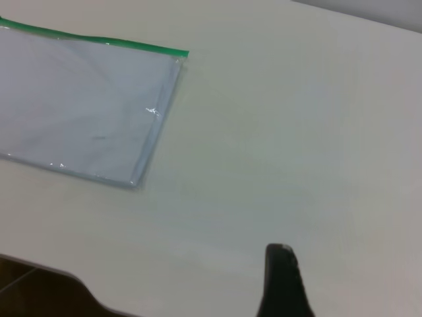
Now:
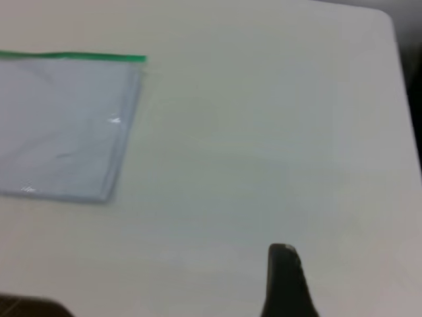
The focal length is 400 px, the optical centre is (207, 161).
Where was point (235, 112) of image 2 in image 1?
[270, 117]
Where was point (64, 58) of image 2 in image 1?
[109, 44]
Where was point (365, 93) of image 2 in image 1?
[403, 114]
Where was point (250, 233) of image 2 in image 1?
[272, 238]
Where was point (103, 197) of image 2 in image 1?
[133, 183]
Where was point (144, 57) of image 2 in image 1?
[187, 52]
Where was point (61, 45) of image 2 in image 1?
[107, 31]
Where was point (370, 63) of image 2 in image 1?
[411, 85]
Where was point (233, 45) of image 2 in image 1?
[275, 50]
